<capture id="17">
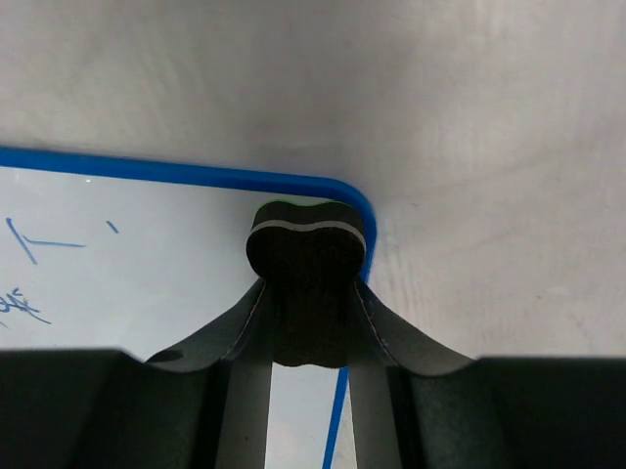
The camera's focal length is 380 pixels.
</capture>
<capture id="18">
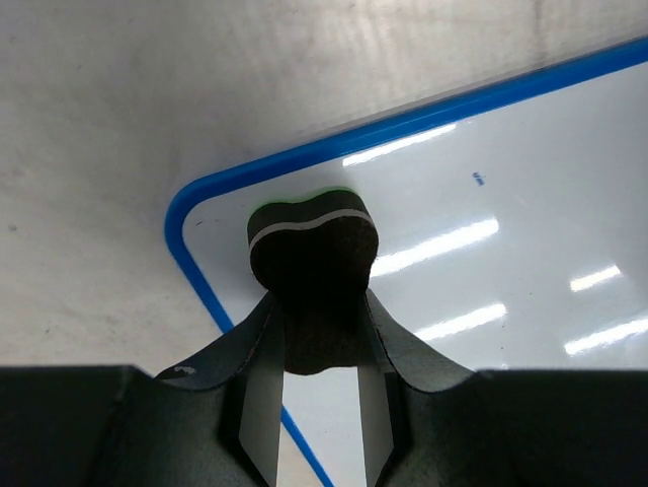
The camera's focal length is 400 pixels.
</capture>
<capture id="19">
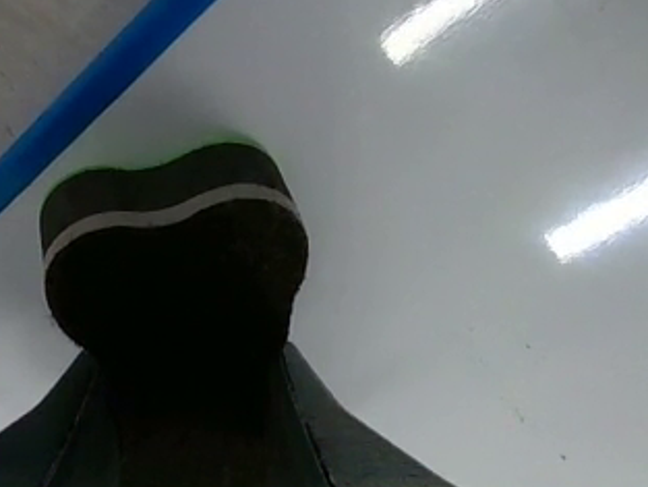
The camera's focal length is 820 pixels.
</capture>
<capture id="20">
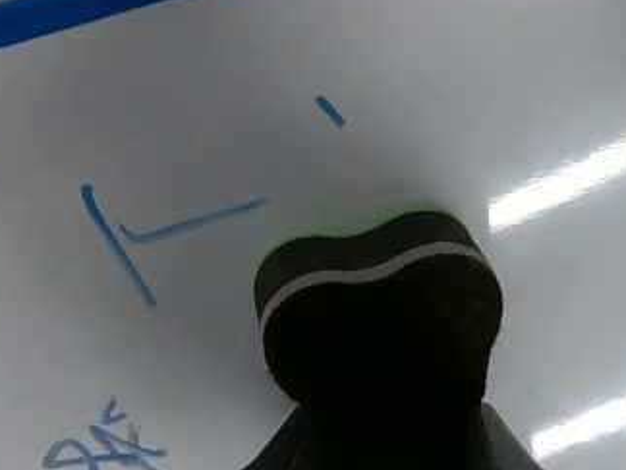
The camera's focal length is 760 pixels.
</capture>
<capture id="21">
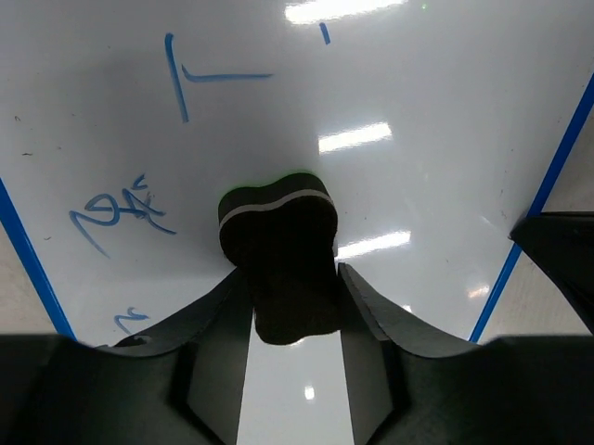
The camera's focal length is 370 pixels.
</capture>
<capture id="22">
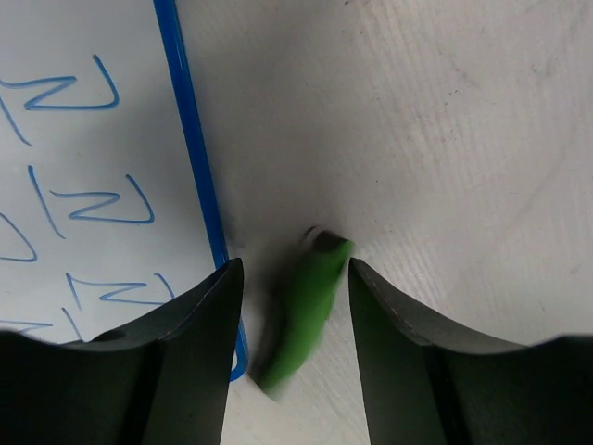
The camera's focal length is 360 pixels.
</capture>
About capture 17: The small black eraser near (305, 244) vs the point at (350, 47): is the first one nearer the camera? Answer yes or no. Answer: No
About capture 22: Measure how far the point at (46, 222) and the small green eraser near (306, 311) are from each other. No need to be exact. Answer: 12cm
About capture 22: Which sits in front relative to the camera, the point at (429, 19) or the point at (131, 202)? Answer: The point at (429, 19)
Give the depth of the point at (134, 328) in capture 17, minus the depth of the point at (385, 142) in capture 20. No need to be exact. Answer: 6cm
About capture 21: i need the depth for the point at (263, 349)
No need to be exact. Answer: 19cm
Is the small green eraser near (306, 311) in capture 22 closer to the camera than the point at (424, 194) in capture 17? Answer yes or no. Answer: No
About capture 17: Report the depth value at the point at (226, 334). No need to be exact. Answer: 9cm
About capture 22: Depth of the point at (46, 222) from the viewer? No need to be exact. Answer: 16cm
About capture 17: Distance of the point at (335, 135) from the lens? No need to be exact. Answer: 12cm
